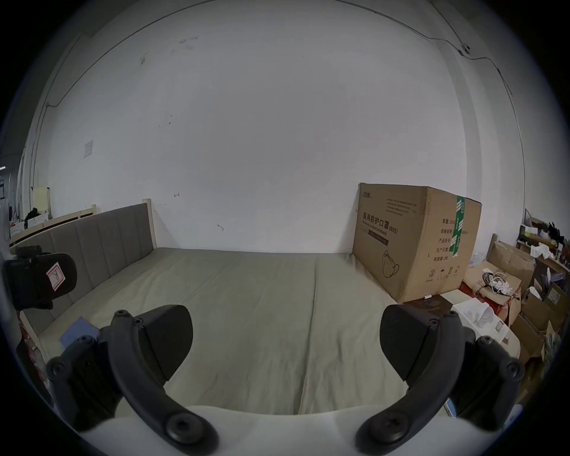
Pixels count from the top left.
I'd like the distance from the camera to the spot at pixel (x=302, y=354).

Approx. 380 millimetres

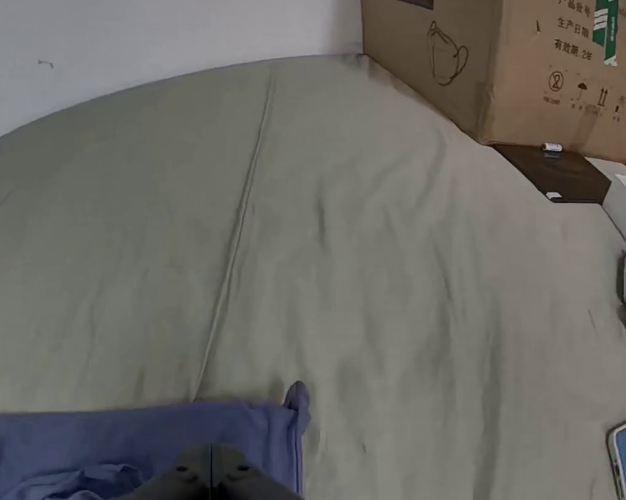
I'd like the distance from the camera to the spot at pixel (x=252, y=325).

Approx. 297 millimetres

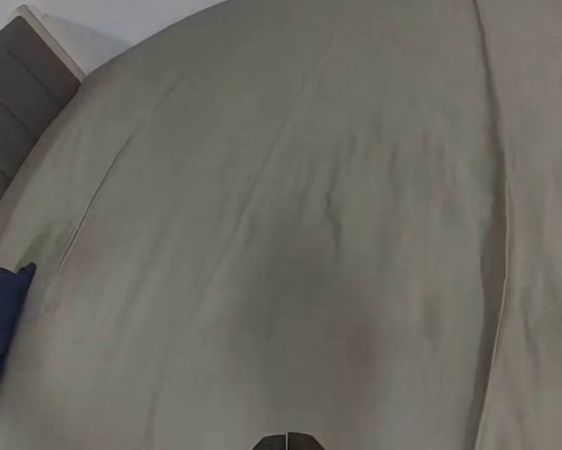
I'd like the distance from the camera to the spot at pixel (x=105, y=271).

Approx. 344 millimetres

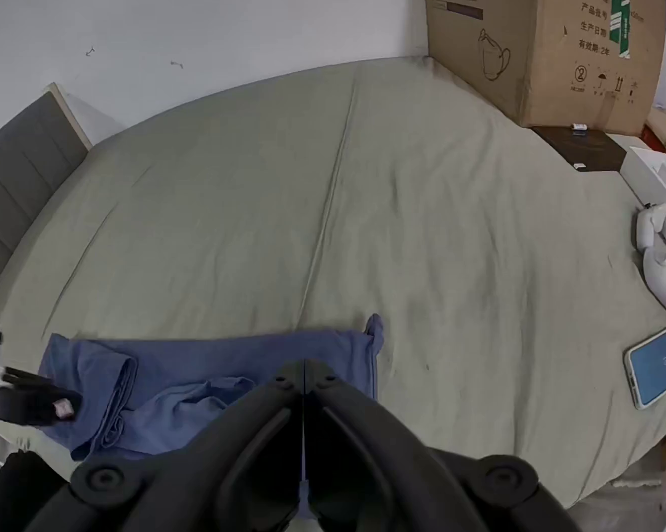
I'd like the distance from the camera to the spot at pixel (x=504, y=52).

Approx. 435 millimetres

